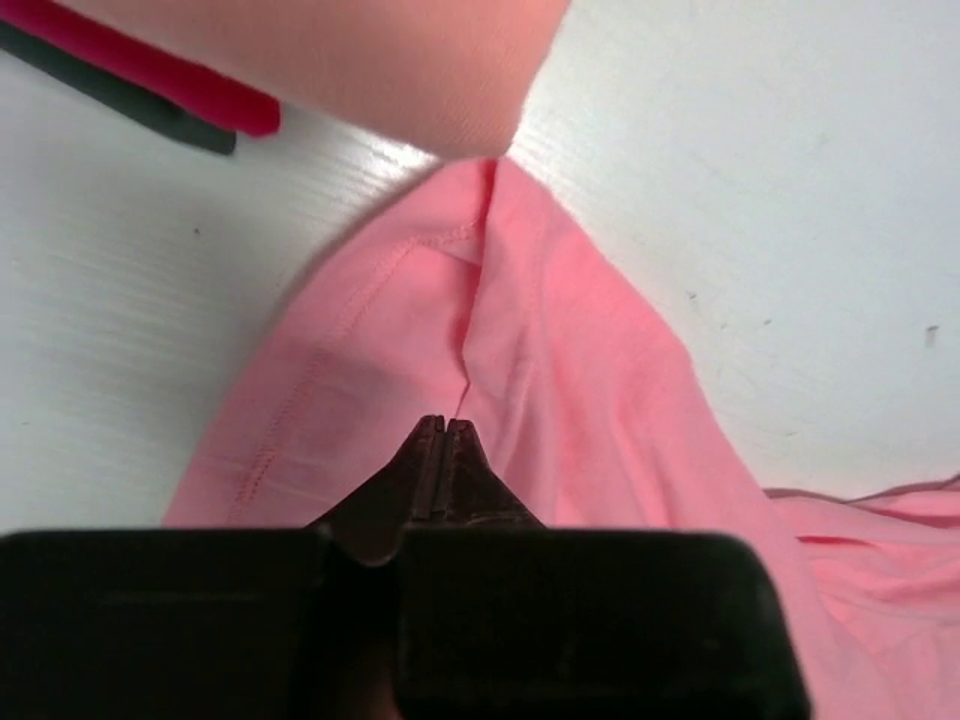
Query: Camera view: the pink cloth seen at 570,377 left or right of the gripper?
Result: right
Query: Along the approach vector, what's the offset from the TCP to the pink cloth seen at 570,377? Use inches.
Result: 1.5 inches
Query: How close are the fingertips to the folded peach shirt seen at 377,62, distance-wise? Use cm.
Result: 9.6 centimetres
